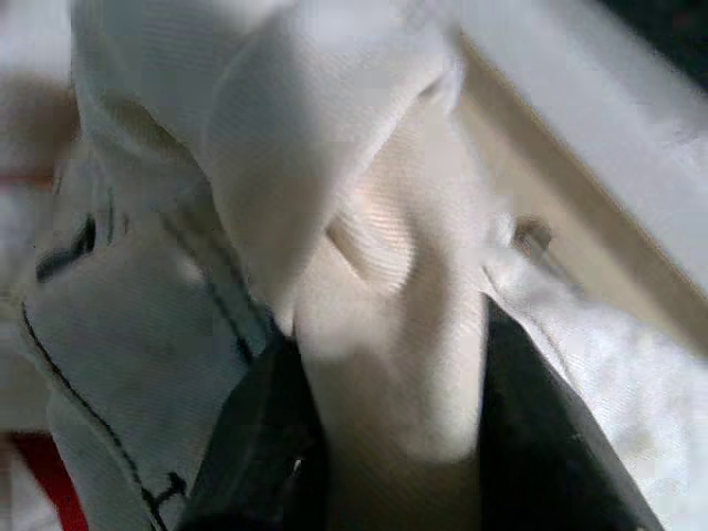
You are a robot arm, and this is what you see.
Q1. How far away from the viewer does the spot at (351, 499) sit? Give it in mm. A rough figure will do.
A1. 62 mm

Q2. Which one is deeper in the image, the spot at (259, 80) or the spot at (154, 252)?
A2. the spot at (154, 252)

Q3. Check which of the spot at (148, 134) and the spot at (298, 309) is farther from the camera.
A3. the spot at (148, 134)

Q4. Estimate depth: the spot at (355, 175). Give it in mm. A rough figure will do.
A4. 63 mm

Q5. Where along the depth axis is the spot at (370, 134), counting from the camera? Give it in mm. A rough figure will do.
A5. 63 mm

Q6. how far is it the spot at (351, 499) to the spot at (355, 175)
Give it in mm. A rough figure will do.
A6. 45 mm

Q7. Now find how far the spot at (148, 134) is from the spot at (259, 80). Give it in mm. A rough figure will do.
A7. 45 mm

